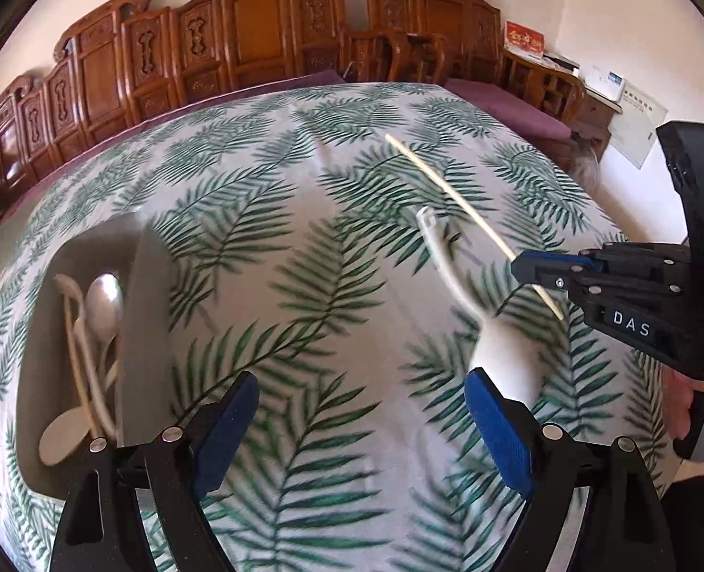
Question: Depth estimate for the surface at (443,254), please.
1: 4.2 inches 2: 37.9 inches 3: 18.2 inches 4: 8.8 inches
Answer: 4

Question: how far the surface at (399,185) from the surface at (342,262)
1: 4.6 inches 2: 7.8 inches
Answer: 1

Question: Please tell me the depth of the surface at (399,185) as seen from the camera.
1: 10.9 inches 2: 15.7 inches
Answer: 1

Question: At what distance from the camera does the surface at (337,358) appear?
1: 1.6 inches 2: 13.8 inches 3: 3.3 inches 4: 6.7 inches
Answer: 4

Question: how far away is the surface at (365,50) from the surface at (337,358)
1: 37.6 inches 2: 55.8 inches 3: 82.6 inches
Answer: 1

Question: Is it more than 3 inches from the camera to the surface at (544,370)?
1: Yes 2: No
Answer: 1

